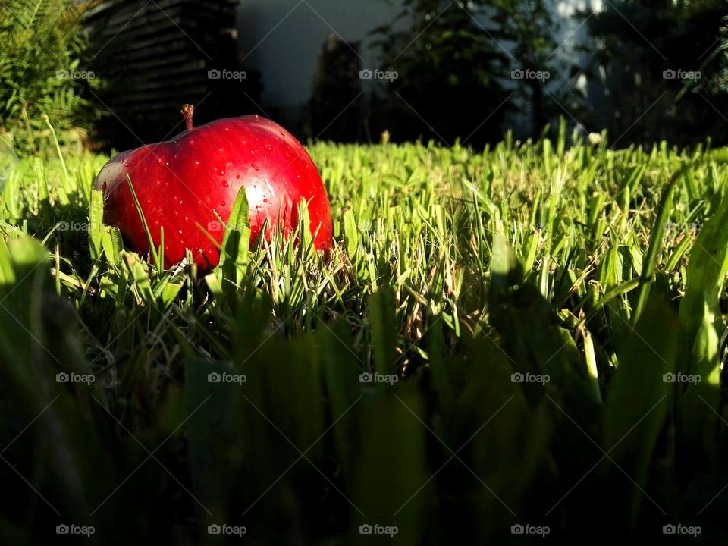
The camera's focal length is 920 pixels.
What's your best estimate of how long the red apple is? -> Estimated 3.0 inches.
